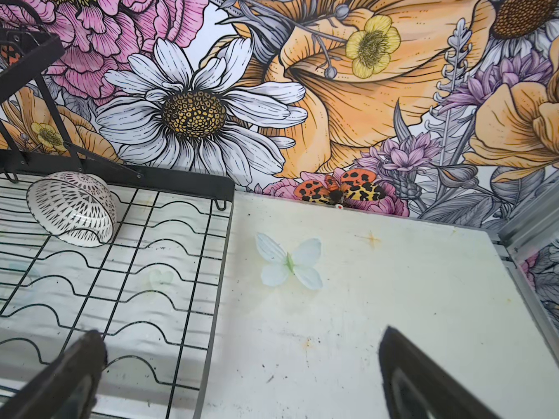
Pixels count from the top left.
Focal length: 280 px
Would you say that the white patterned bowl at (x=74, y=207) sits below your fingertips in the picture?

no

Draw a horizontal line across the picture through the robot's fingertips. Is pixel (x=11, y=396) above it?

no

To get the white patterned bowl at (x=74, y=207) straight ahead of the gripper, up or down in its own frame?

down

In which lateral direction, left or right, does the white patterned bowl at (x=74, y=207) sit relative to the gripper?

left

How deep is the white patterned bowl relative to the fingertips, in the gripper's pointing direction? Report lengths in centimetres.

29.5

